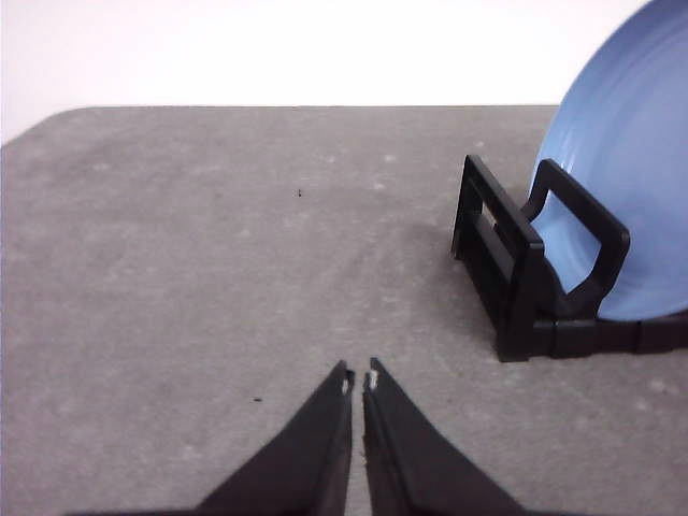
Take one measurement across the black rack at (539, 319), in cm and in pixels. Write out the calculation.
Physical size ~ 12.2 cm
Edges: (562, 170), (574, 356)
Size in pixels = sqrt((574 - 562)**2 + (356 - 170)**2) = 186 px
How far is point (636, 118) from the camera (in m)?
0.323
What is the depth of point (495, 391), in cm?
26.6
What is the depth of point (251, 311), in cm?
32.1
